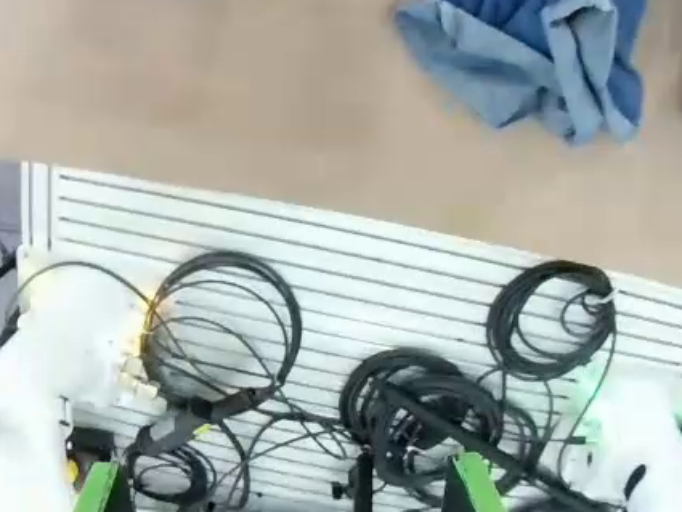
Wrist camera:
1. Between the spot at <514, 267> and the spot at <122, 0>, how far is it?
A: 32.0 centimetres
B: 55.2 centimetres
B: 55.2 centimetres
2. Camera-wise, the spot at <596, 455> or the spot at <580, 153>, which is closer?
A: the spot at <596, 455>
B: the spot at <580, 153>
B: the spot at <580, 153>
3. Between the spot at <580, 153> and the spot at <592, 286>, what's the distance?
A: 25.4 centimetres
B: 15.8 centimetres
A: 25.4 centimetres
